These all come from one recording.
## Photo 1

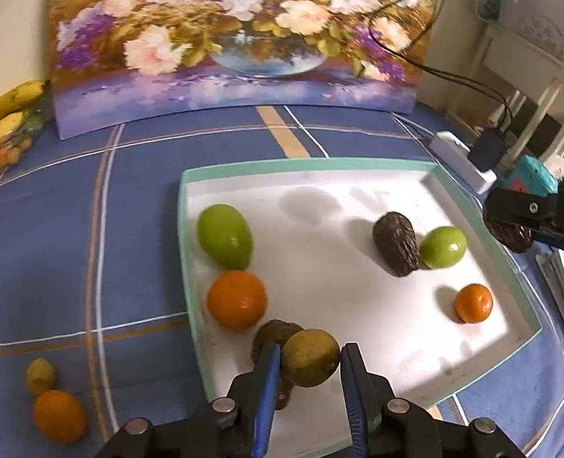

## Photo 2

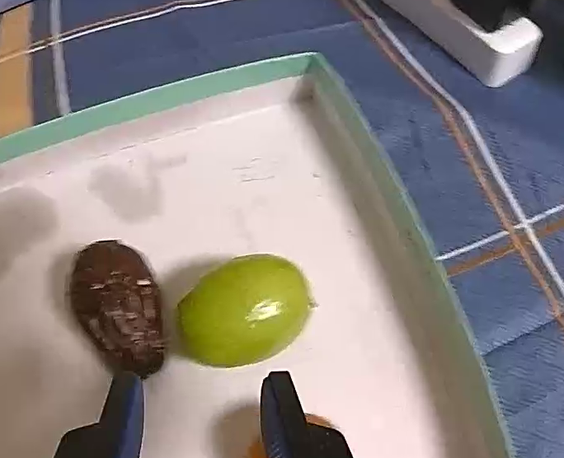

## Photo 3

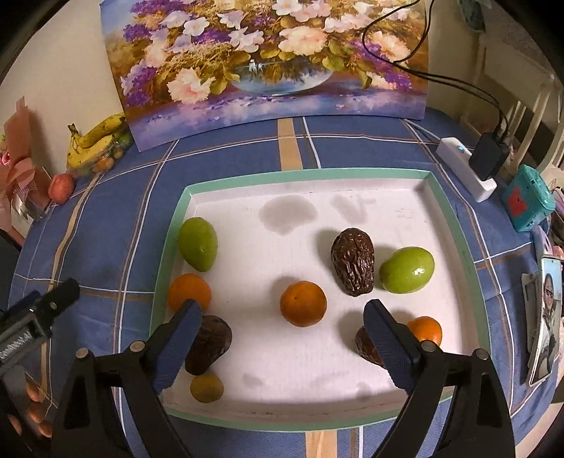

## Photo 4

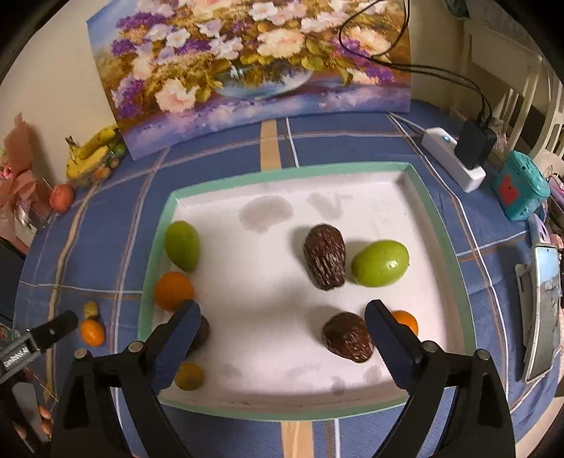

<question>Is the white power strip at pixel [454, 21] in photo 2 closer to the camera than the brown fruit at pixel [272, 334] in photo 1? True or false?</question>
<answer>False.</answer>
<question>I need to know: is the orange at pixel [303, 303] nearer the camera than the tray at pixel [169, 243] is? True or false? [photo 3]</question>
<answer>True.</answer>
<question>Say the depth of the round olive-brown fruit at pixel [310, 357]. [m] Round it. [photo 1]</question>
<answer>Roughly 0.10 m.</answer>
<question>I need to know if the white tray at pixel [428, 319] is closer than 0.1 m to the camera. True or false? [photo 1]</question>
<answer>False.</answer>
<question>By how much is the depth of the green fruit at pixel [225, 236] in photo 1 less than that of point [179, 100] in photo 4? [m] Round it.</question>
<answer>0.10 m.</answer>
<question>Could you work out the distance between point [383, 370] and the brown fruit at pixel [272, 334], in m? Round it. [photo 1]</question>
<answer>Roughly 0.09 m.</answer>
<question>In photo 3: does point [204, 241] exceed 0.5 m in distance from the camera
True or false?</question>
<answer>False.</answer>
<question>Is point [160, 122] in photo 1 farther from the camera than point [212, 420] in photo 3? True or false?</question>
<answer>True.</answer>
